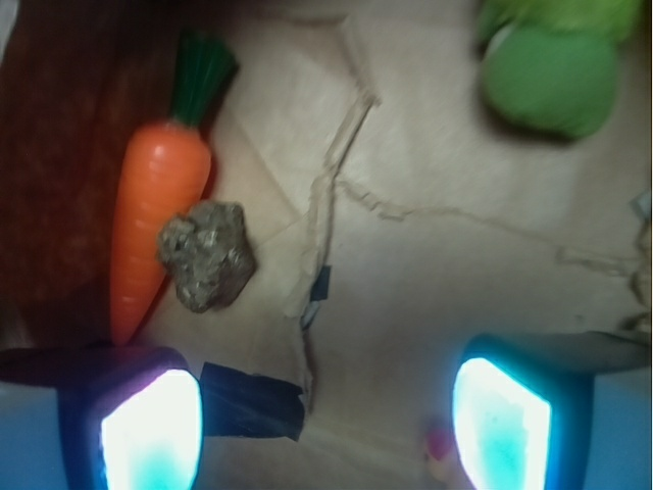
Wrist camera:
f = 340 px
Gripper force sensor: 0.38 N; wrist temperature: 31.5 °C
How far off is the rock near x=207, y=252 from the green plush toy near x=550, y=70?
Roughly 11.4 centimeters

What's the 3D distance the spot at pixel x=401, y=242 to the orange carrot near x=151, y=219?
Roughly 9.1 centimeters

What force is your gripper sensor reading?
0.38 N

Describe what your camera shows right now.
I'm looking down at a creased, brownish paper-like surface with an orange toy carrot and a rough grey-brown lump beside it. A rounded green object is near the top right, and a dark strip lies near the bottom. Two glowing bluish-white shapes at the bottom look like parts of my gripper.

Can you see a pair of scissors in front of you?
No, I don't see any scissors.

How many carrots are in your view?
Just one.

